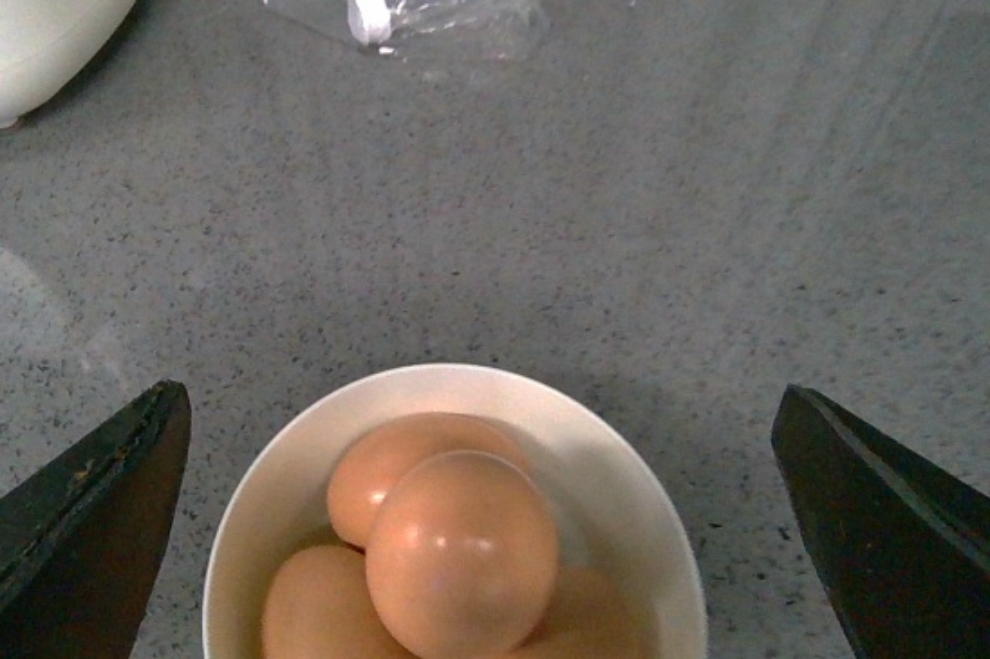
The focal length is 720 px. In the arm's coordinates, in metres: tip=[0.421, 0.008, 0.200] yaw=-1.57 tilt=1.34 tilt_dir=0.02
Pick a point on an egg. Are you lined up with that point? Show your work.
Egg: at (461, 544)
Going straight down, the gripper lands at: (464, 585)
Gap right in the picture ≈ -0.001 m
Gap up in the picture ≈ 0.006 m
Picture right, in the arm's axes = (cos(yaw), sin(yaw)) = (cos(-1.57), sin(-1.57)) = (0.001, -1.000)
Picture up, in the arm's axes = (-sin(yaw), cos(yaw)) = (1.000, 0.001)
Move = gap right × picture right + gap up × picture up = -0.001 × (0.001, -1.000) + 0.006 × (1.000, 0.001) = (0.006, 0.001) m
Goal = tip + move = (0.421, 0.008) + (0.006, 0.001) = (0.427, 0.009) m
Length of the move = √(0.006² + 0.001²) = 0.006 m
Lined up (within 0.02 m)? 0.006 < 0.02, so yes
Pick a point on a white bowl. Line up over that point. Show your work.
White bowl: at (618, 520)
Going straight down, the gripper lands at: (464, 585)
Gap right in the picture ≈ 0.042 m
Gap up in the picture ≈ 0.031 m
Picture right, in the arm's axes = (cos(yaw), sin(yaw)) = (cos(-1.57), sin(-1.57)) = (0.001, -1.000)
Picture up, in the arm's axes = (-sin(yaw), cos(yaw)) = (1.000, 0.001)
Move = gap right × picture right + gap up × picture up = 0.042 × (0.001, -1.000) + 0.031 × (1.000, 0.001) = (0.031, -0.042) m
Goal = tip + move = (0.421, 0.008) + (0.031, -0.042) = (0.452, -0.034) m
Length of the move = √(0.031² + (-0.042)²) = 0.052 m
Lined up already (within 0.02 m)? 0.052 ≥ 0.02, so no
